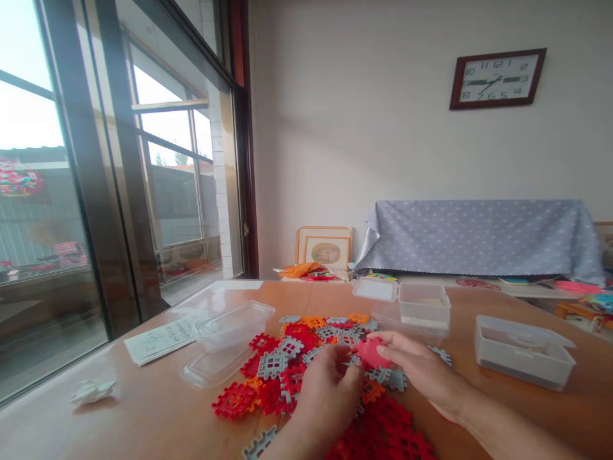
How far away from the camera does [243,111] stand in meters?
1.409

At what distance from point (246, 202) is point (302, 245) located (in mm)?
682

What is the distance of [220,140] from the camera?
1.519 m

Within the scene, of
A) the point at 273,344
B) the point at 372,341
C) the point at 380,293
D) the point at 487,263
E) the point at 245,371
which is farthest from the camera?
the point at 487,263

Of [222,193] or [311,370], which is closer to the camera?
[311,370]

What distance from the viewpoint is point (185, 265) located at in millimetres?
2031

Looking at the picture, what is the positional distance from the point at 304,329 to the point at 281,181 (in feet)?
4.770

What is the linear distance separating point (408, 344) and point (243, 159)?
5.392 ft

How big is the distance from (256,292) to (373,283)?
0.533 metres

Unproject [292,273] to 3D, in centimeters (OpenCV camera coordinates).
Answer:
(-11.6, 46.1, 162.0)

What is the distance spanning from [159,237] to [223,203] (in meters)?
1.695

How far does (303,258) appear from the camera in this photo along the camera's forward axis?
1815 millimetres

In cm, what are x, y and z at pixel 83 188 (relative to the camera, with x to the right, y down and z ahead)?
(-64.8, -16.0, 60.4)

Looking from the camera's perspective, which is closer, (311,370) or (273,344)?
(311,370)

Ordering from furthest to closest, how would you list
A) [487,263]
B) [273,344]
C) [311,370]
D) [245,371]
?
1. [487,263]
2. [273,344]
3. [245,371]
4. [311,370]

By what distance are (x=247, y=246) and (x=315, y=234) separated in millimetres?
583

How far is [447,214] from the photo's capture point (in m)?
1.450

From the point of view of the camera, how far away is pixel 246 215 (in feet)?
5.205

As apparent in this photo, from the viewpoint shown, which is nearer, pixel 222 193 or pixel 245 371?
pixel 245 371

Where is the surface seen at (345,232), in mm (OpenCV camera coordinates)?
(332, 30, 1751)

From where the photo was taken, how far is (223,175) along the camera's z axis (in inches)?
62.11

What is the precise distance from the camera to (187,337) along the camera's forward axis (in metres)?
0.510

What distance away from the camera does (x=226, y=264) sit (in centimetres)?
175.6
